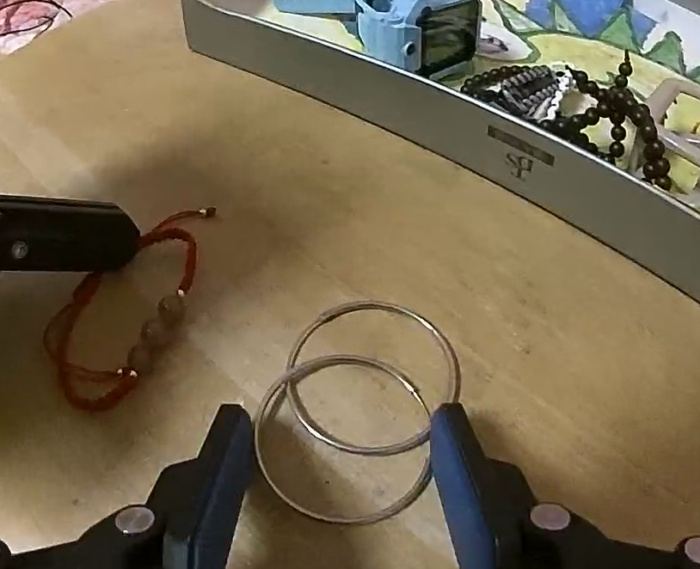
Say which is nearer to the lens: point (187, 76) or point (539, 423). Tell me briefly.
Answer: Point (539, 423) sits closer.
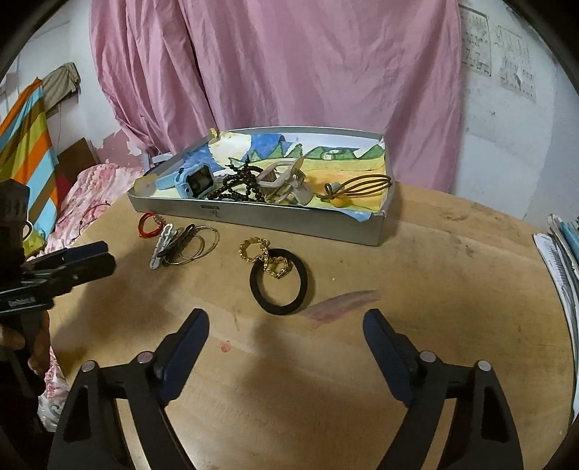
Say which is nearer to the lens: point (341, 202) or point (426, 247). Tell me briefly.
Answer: Point (426, 247) sits closer.
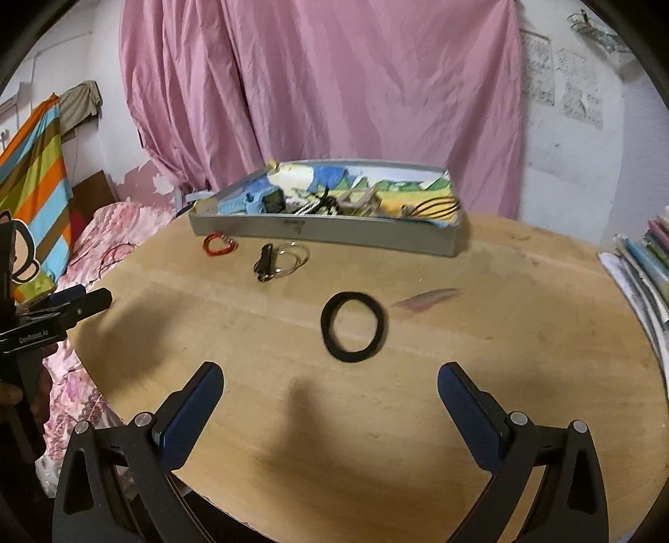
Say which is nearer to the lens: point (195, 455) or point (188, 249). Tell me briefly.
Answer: Point (195, 455) sits closer.
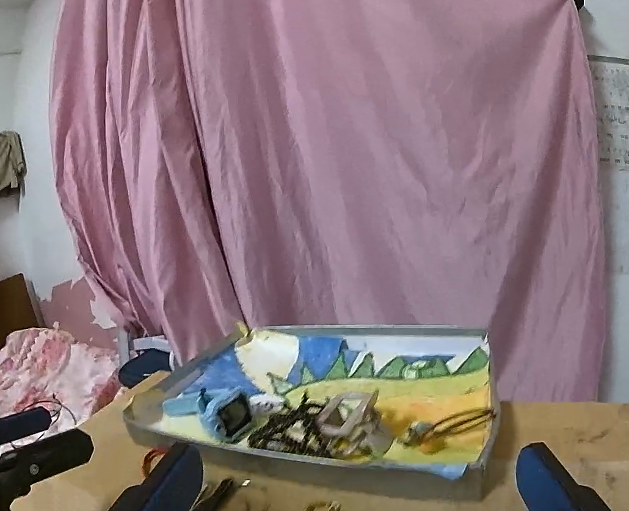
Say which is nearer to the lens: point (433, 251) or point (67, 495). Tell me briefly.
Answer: Point (67, 495) sits closer.
